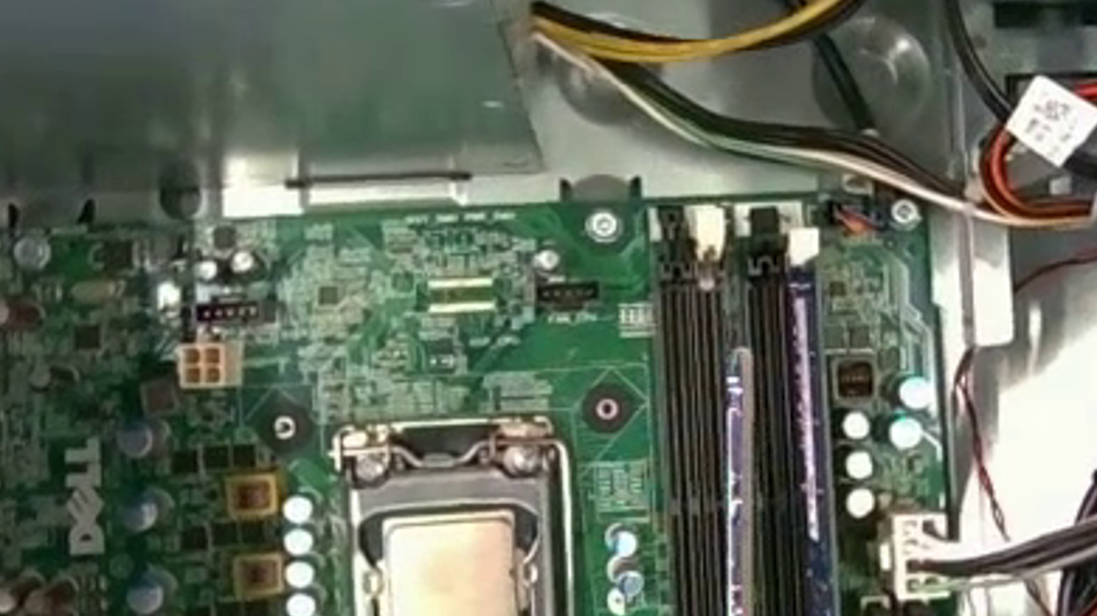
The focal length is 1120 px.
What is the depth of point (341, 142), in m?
0.225
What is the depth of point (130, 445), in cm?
24.9
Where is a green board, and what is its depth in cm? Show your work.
Location: (403, 316)
Endpoints: (20, 607), (666, 570)
Size in the image = √((666 - 20)² + (607 - 570)²) = 647 px
Physical size ≈ 14.4 cm
Distance = focal length · physical size / size in the image = 1120 · 14.4 / 647 = 24.9 cm
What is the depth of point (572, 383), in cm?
26.5
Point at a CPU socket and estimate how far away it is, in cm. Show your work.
Location: (459, 504)
Endpoints: (356, 584), (555, 570)
Size in the image = √((555 - 356)² + (584 - 570)²) = 199 px
Physical size ≈ 4.5 cm
Distance = focal length · physical size / size in the image = 1120 · 4.5 / 199 = 25.3 cm
